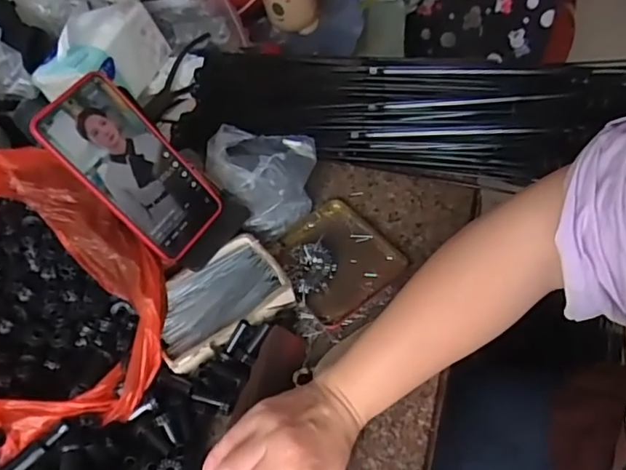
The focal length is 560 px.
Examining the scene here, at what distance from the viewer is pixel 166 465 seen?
0.430m

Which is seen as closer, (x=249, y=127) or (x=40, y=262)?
(x=40, y=262)

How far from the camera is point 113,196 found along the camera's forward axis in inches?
18.93

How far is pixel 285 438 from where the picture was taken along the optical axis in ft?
1.264

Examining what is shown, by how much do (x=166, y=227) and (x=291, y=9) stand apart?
0.482m

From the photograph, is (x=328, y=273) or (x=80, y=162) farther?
(x=328, y=273)

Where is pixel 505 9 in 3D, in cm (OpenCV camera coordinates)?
(44.2, -51.6, 128.4)

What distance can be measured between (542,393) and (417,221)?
234 mm

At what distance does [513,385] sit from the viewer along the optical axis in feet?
2.057

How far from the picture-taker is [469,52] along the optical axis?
134.5cm

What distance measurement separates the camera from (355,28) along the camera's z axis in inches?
34.36

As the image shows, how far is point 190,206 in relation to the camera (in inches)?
20.55

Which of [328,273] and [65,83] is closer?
[328,273]

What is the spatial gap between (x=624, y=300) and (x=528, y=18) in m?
1.134

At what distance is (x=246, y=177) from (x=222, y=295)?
0.126 meters

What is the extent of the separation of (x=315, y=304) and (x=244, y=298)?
0.065 m

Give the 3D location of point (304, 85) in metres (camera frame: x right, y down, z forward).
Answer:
(-0.010, -0.177, 0.670)

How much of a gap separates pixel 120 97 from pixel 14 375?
247 mm

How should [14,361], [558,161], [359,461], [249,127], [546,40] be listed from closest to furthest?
[359,461] → [14,361] → [558,161] → [249,127] → [546,40]

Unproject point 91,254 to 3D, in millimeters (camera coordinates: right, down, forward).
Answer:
(-189, 17, 487)

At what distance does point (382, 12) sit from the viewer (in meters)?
1.051

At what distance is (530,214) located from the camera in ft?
1.210

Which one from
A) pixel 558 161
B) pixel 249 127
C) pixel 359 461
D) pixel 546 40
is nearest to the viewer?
pixel 359 461
